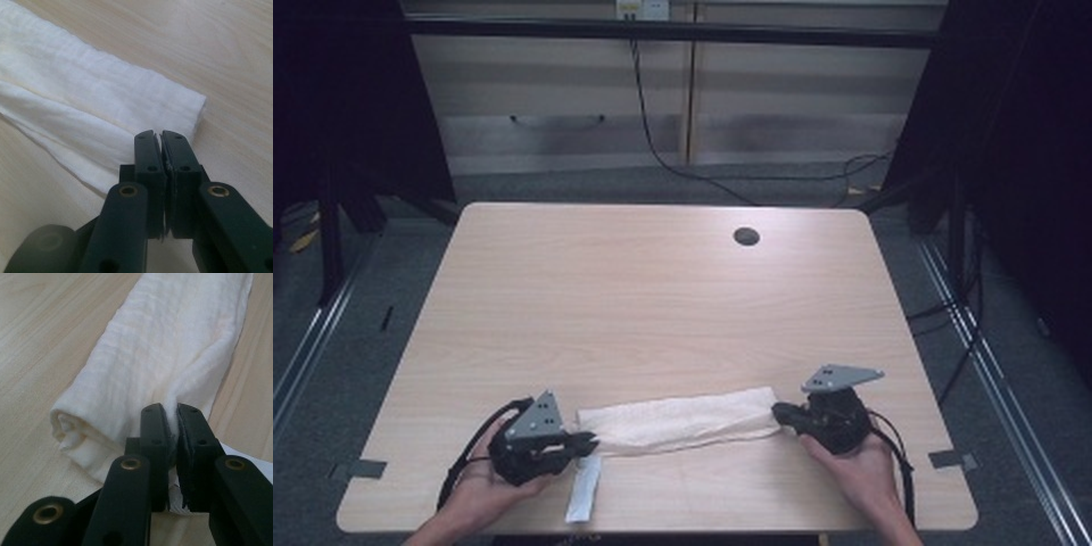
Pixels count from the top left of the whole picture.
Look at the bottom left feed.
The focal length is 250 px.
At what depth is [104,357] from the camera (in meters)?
0.12

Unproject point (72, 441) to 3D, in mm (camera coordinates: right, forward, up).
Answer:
(-25, 98, -13)

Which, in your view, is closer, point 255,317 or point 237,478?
point 237,478

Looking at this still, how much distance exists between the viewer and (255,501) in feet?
0.18

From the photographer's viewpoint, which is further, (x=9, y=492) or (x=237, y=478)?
(x=9, y=492)

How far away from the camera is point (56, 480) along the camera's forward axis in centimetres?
11.1

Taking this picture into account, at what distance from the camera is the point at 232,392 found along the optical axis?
13.5cm

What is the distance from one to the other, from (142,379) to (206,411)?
0.03m

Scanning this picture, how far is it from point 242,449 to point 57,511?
3.63 inches

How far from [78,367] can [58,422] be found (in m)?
0.05

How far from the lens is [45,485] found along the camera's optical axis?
11.0 centimetres

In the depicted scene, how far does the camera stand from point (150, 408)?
3.77 inches

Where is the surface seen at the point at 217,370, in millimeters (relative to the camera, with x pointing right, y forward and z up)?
(42, 126, 20)

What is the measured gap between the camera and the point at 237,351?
5.87 inches

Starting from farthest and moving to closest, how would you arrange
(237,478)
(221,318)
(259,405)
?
1. (221,318)
2. (259,405)
3. (237,478)

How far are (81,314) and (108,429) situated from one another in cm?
10.4

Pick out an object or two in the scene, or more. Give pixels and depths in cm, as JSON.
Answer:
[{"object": "cloth", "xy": [155, 363], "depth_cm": 12.5}]

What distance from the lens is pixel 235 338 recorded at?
149mm
